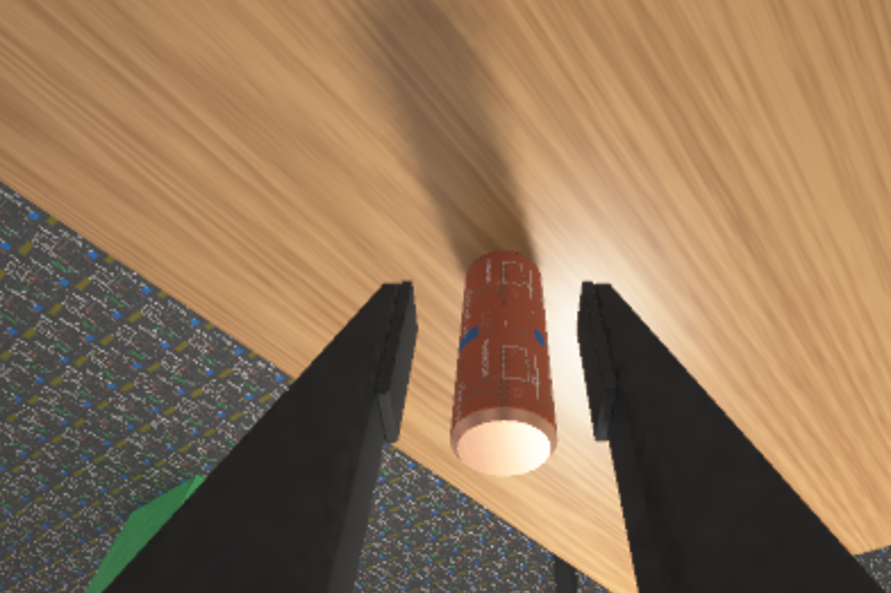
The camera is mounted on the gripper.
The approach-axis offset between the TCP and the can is 100 millimetres.
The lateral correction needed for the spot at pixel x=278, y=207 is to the left.
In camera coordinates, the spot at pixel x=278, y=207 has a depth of 325 millimetres.
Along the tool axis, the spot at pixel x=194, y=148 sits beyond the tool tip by 209 millimetres.
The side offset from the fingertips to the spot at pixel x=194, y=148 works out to 180 millimetres left.
